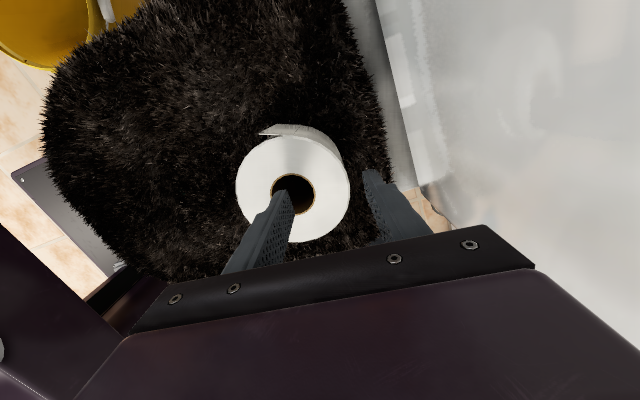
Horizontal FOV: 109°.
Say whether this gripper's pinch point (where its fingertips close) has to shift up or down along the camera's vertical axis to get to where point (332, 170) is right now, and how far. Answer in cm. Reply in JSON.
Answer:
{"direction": "up", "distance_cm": 2.2}

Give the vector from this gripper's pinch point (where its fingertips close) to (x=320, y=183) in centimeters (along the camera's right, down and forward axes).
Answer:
(-0.5, -1.0, 2.8)

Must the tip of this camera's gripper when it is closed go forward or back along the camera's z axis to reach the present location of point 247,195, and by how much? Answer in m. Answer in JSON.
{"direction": "forward", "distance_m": 0.034}

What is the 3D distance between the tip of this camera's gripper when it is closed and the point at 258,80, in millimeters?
168

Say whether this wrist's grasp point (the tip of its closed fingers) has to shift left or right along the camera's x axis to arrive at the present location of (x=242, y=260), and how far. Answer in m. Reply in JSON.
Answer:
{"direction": "left", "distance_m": 0.041}

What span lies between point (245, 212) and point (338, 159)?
105mm

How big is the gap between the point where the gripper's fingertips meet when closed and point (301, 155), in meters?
0.045

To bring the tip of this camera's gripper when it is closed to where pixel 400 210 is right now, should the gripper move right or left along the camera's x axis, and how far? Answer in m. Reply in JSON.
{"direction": "right", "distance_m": 0.033}

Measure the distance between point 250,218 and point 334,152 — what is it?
0.106 metres

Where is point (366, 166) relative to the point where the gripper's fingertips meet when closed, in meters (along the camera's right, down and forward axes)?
(0.056, -0.039, 0.119)

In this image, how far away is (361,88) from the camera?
27.2cm

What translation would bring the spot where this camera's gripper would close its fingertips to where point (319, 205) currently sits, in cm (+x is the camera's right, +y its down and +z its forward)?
(-0.6, 1.1, 3.7)

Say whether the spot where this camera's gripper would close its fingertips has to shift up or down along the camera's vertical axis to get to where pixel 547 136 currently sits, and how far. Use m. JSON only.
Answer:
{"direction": "up", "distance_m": 0.025}

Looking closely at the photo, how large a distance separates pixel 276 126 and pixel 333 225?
0.126 m

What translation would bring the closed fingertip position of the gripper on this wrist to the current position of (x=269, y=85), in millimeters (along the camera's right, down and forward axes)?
(-64, -127, 78)

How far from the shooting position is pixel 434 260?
0.062 m

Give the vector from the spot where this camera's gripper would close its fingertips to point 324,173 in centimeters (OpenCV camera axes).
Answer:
(-0.2, -1.9, 2.5)

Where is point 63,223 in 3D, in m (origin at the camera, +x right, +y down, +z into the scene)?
(-0.671, 0.061, 0.599)

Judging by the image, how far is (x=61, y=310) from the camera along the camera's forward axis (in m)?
0.259

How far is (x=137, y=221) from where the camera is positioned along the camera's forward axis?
34.4cm
